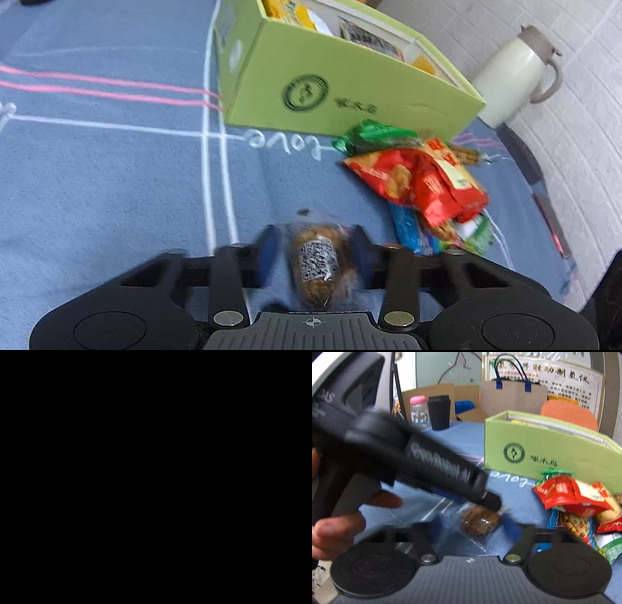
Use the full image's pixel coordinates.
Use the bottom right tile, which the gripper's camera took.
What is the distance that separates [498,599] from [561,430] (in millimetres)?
370

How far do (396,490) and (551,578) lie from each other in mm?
235

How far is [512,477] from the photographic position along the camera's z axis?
24.3cm

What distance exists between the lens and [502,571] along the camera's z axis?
1.91 inches

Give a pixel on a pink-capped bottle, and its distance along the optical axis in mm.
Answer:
(419, 410), 491 mm

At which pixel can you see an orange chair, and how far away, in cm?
(568, 412), 56.9 cm

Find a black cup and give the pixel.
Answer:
(438, 412)

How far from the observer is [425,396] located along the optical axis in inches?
23.46

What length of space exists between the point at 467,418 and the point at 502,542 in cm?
64.2

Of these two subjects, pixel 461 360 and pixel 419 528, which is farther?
pixel 461 360

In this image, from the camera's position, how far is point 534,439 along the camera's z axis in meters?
0.20

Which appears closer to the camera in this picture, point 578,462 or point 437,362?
point 578,462

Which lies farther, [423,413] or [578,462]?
[423,413]

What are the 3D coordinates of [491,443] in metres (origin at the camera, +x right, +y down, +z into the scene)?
(0.033, -0.064, 0.234)

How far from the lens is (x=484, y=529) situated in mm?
139

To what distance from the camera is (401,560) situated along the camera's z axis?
0.162 ft

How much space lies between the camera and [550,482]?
0.17 m

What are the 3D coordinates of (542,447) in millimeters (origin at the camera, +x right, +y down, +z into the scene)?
(108, -53, 200)

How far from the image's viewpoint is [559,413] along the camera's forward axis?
0.59 m

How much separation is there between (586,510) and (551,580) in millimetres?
114
